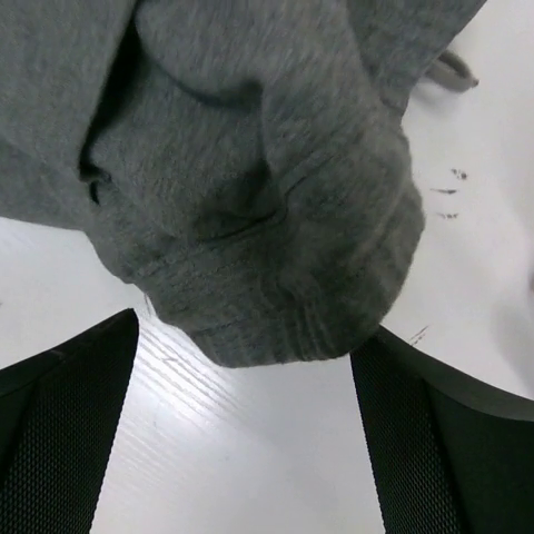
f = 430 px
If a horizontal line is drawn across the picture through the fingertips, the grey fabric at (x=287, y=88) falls above it.
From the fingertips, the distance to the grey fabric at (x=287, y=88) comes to 3.1 inches.
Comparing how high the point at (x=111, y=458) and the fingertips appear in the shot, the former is lower.
